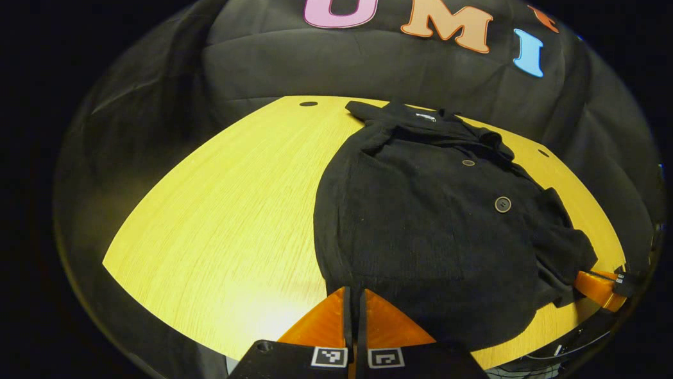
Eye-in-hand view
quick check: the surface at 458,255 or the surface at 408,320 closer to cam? The surface at 408,320.
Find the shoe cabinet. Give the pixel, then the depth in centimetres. No shoe cabinet in view.
